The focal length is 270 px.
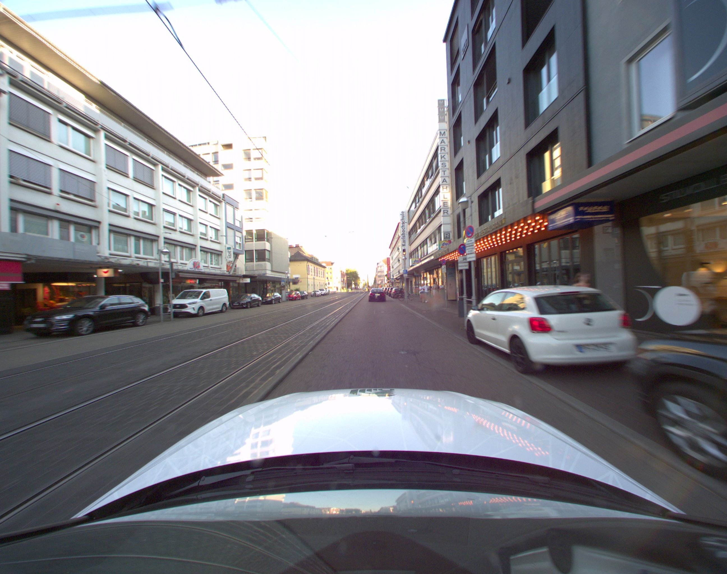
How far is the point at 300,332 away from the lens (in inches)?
366

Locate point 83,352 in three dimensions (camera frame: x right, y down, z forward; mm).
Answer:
(-7785, 1813, 7417)

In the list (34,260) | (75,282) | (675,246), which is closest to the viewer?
(675,246)

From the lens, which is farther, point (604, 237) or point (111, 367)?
point (604, 237)

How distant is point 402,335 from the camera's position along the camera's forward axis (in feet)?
28.3

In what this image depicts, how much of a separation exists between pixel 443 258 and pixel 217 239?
80.7ft

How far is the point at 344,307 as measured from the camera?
67.5ft

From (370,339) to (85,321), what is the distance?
1269 centimetres

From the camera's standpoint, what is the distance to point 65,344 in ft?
31.3

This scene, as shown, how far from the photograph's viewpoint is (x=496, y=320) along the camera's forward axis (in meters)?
5.49

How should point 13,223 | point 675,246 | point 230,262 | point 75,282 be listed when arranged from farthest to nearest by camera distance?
point 230,262, point 75,282, point 13,223, point 675,246

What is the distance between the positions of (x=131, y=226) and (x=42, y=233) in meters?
5.29

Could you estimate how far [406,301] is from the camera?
26265mm

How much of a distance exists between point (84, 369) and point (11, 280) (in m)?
10.8

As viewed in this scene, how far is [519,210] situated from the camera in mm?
8763

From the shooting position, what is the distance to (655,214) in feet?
23.0

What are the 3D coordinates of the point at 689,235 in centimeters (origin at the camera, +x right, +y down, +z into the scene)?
(850, -130, 721)

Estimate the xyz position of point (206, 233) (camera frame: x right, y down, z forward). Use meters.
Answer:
(-16.65, -5.34, 28.03)

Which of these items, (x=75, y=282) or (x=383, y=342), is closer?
(x=383, y=342)

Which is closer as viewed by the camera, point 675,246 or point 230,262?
point 675,246

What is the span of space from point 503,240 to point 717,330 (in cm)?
1142

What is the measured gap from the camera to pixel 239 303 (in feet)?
85.1

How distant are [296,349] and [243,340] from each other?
2.79 metres
